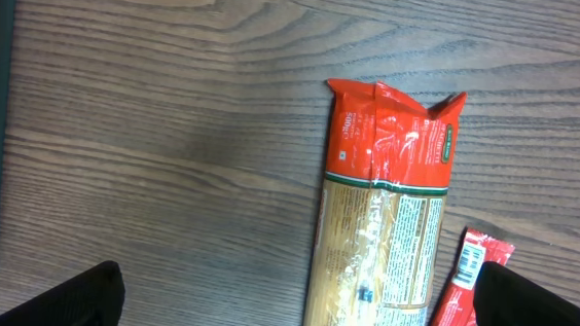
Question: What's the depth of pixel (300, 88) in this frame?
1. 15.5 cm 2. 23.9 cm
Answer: 2

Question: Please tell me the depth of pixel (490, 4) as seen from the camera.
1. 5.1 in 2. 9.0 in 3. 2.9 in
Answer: 2

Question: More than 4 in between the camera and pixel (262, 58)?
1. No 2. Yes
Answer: 2

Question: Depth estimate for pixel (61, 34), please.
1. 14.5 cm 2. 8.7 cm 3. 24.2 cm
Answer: 3

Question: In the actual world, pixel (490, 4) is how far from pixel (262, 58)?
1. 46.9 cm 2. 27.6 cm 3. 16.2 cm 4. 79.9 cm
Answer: 3

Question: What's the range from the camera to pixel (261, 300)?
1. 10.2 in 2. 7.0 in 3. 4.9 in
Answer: 1

